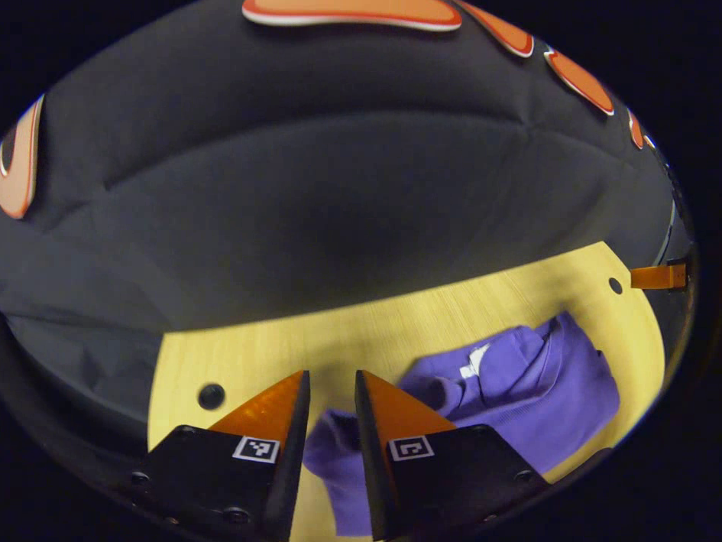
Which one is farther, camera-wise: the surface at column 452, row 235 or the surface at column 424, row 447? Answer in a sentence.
The surface at column 452, row 235 is further away.
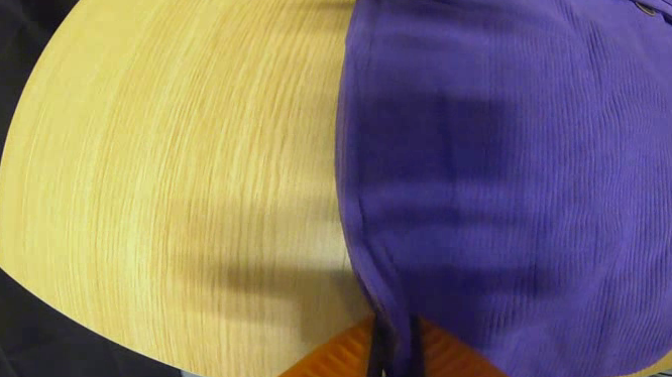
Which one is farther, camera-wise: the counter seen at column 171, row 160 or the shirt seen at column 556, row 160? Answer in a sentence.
The counter is further away.
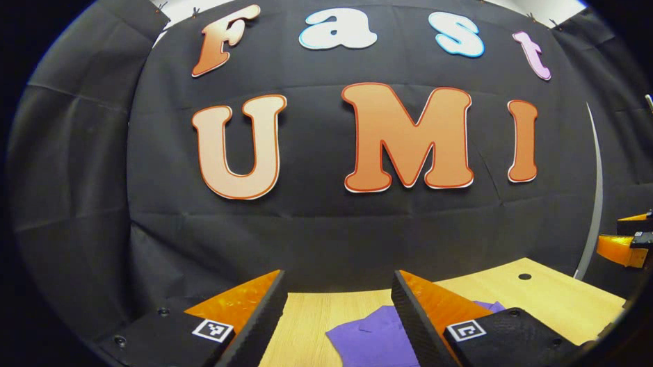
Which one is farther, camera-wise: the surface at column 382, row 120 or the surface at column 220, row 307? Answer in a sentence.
The surface at column 382, row 120 is further away.
